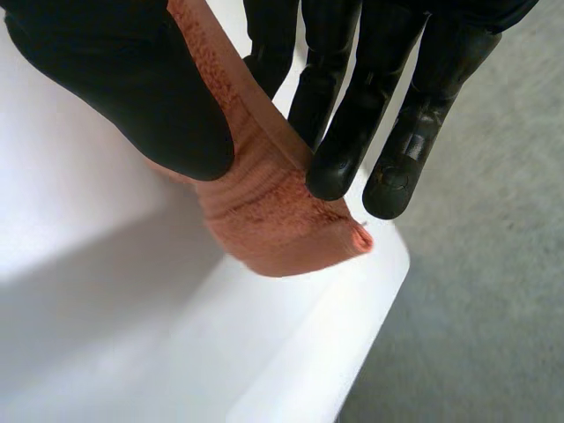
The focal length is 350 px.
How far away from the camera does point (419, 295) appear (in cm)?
78.9
